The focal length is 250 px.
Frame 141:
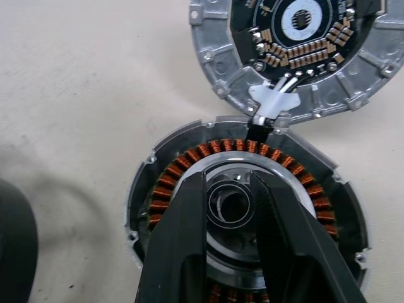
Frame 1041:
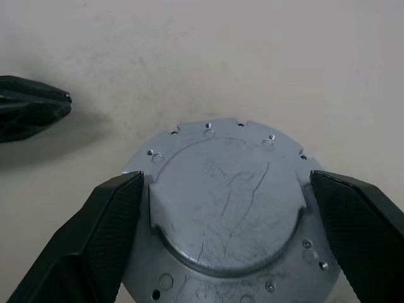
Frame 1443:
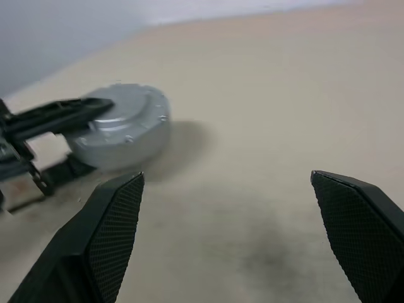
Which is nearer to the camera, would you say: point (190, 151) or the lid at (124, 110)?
The lid at (124, 110)
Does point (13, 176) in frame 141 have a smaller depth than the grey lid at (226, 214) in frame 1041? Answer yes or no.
No
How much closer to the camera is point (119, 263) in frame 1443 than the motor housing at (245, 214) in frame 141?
2.1 centimetres
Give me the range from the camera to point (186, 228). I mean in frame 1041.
8.4 centimetres
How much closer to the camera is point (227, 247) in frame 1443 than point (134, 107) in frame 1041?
2.4 centimetres
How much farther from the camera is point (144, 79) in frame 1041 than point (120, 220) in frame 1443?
11.8 centimetres
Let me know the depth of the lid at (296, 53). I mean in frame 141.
11.0 centimetres
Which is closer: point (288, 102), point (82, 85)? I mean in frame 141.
Point (288, 102)
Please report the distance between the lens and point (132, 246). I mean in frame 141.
8.6 centimetres
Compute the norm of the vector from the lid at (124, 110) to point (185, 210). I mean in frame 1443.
8.7 centimetres
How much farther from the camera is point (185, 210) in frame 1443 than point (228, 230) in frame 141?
8.6 centimetres
